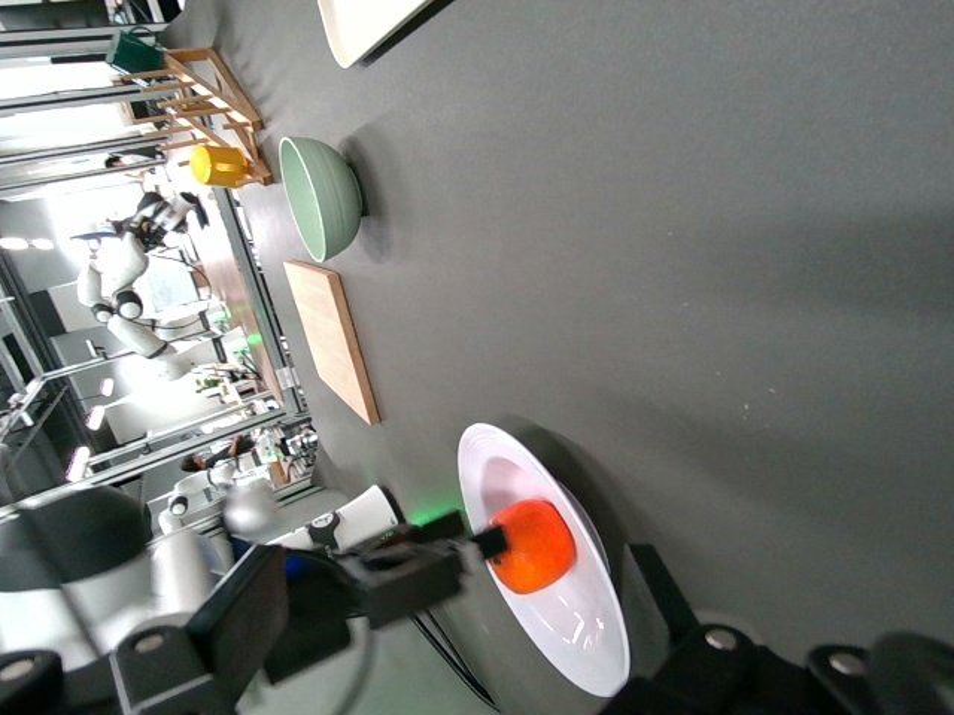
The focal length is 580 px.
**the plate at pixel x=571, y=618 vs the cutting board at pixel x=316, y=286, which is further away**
the cutting board

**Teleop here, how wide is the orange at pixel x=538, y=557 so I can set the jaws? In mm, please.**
68 millimetres

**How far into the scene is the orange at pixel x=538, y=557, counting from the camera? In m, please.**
0.422 metres

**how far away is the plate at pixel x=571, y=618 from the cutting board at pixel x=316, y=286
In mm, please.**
631 millimetres

